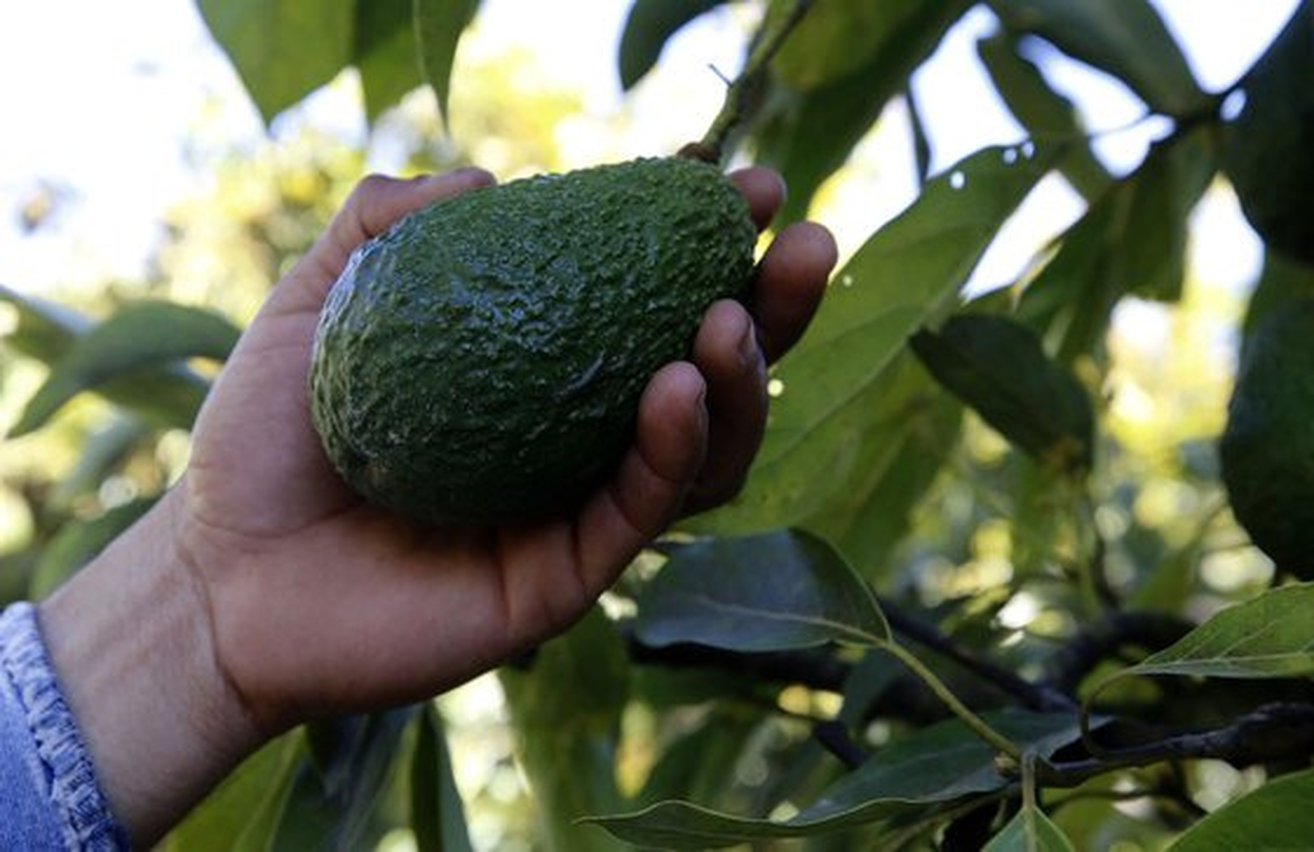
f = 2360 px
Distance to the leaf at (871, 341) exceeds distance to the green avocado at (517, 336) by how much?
84mm.

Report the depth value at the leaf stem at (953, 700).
539mm.

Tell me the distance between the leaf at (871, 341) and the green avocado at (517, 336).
122mm.

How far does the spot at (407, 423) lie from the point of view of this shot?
535mm.

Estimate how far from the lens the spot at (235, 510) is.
606mm.

